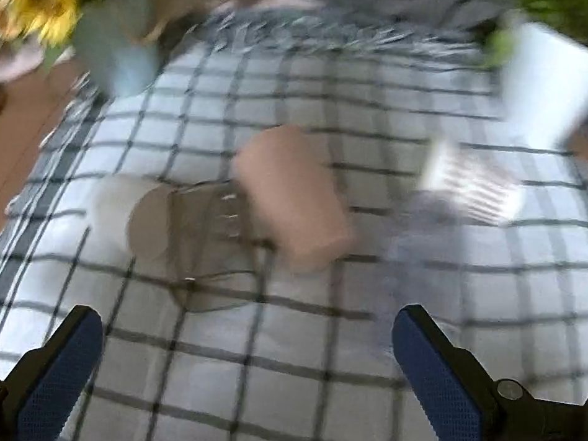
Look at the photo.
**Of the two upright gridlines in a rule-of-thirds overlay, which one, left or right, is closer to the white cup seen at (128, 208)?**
left

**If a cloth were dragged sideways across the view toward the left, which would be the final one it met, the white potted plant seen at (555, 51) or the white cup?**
the white cup

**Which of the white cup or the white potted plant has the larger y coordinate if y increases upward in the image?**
the white potted plant

